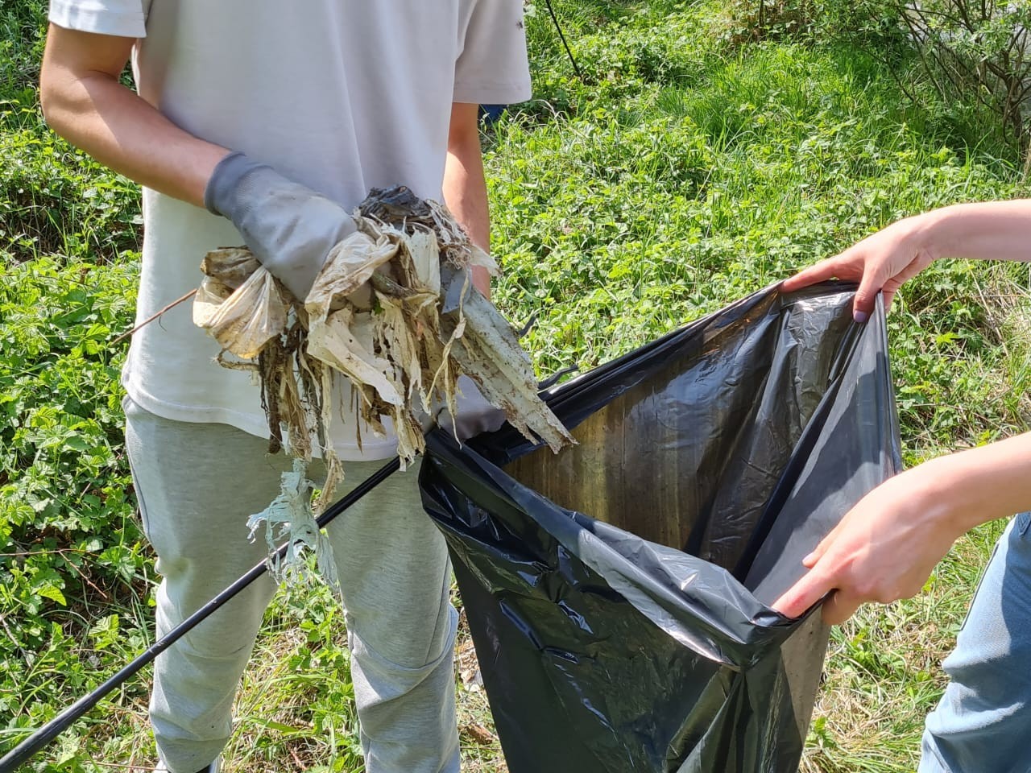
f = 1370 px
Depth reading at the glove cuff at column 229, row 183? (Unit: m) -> 1.33 metres
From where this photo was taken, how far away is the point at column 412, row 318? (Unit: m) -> 1.37 metres
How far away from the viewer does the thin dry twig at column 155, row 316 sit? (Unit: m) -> 1.38 metres
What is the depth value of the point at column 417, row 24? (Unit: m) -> 1.45 metres
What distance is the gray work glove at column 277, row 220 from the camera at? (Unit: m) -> 1.31 metres
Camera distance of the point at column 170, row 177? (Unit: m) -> 1.36 metres
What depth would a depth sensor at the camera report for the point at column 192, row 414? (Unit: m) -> 1.53 metres
